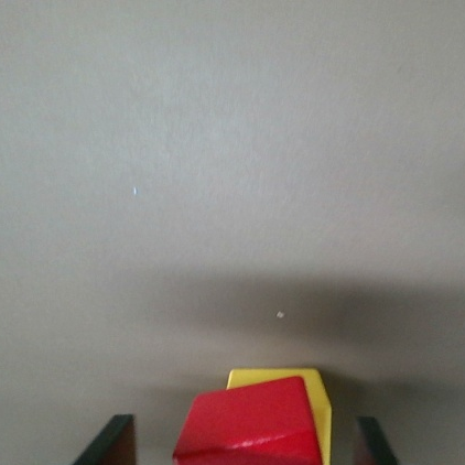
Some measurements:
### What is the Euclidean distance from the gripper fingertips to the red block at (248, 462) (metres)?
0.014 metres

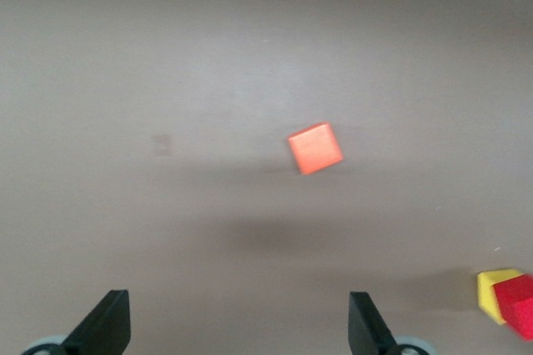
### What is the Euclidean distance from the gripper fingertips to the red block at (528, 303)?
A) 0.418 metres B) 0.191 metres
A) 0.418 metres

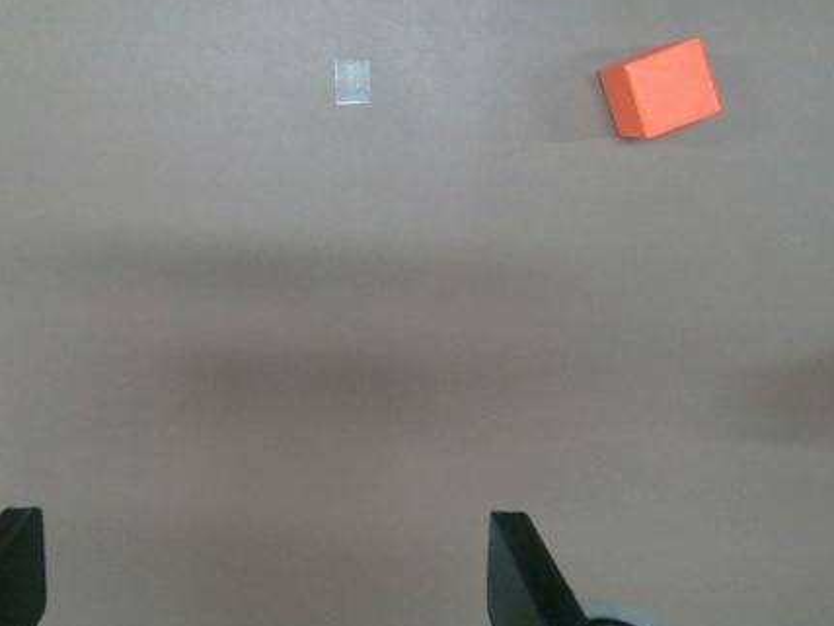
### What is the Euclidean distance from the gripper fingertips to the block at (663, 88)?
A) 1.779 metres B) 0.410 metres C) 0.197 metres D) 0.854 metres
B) 0.410 metres

